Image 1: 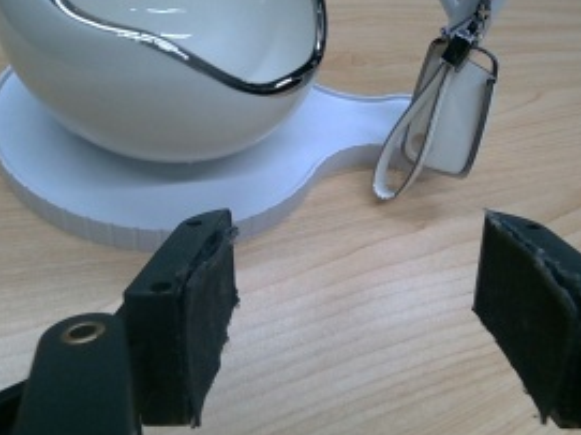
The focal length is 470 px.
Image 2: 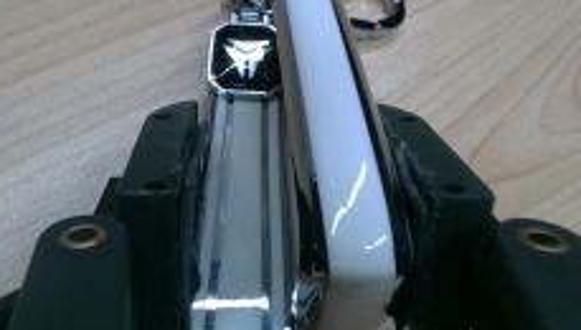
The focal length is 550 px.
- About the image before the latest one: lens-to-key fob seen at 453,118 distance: 23 cm
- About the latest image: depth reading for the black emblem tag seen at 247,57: 11 cm
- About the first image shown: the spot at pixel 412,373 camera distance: 19 cm
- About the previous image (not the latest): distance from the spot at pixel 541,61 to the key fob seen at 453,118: 24 cm
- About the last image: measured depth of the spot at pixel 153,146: 9 cm
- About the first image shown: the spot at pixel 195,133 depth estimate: 18 cm
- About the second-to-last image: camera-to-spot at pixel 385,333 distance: 20 cm
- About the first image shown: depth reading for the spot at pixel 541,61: 41 cm
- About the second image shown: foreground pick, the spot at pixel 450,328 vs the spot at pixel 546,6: the spot at pixel 450,328
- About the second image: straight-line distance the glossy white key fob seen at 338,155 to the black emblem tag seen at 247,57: 4 cm
